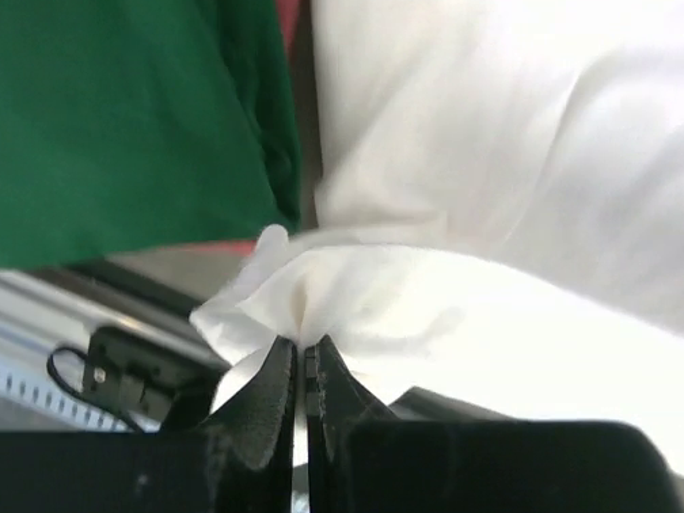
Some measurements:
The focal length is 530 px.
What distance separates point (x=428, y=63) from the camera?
252 mm
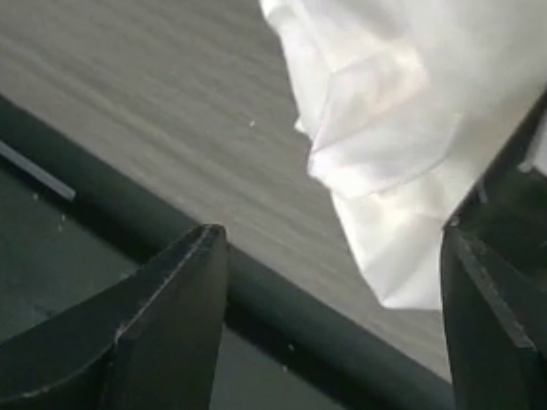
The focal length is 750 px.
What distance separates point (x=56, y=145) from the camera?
400 mm
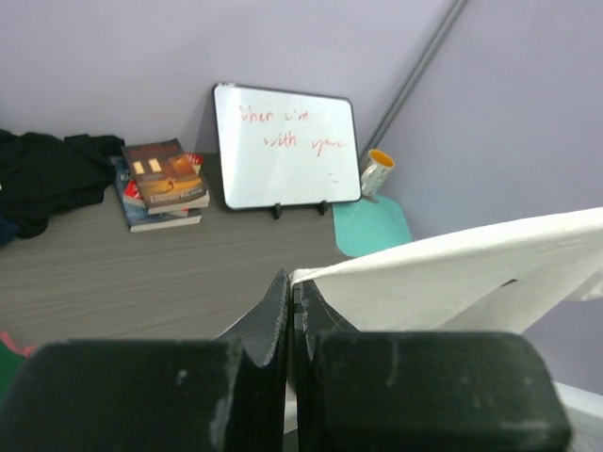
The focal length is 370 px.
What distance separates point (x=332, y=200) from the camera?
1006 mm
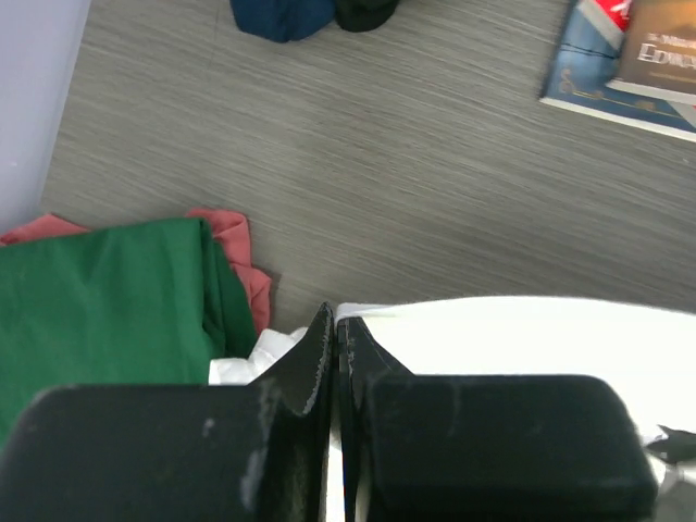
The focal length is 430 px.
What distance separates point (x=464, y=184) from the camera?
358 mm
